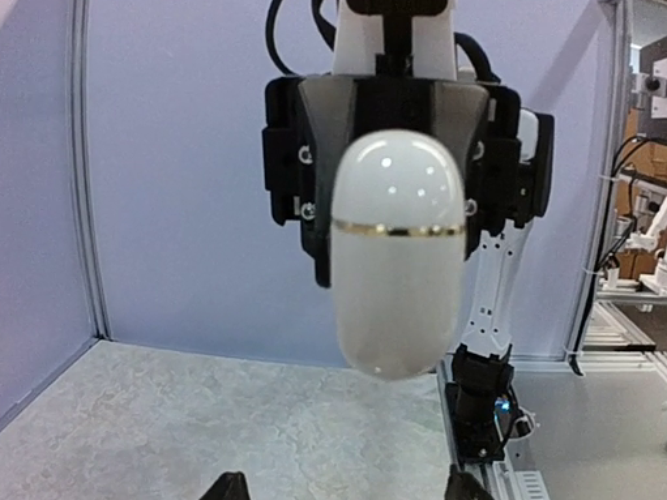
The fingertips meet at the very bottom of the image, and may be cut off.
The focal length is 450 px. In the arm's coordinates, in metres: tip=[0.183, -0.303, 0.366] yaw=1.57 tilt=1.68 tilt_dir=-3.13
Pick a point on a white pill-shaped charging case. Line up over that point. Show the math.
White pill-shaped charging case: at (398, 191)
Where the gripper would land: (346, 497)
Error right in the picture ≈ 0.006 m
Error up in the picture ≈ 0.007 m
Picture right, in the arm's axes = (cos(yaw), sin(yaw)) = (cos(1.57), sin(1.57)) = (0.001, 1.000)
Picture up, in the arm's axes = (-sin(yaw), cos(yaw)) = (-1.000, 0.001)
Move = error right · picture right + error up · picture up = 0.006 · (0.001, 1.000) + 0.007 · (-1.000, 0.001) = (-0.007, 0.006) m
Target = tip + move = (0.183, -0.303) + (-0.007, 0.006) = (0.176, -0.297) m
Length of the move = √((-0.007)² + 0.006²) = 0.009 m
Lined up already (within 0.02 m)? 0.009 < 0.02, so yes
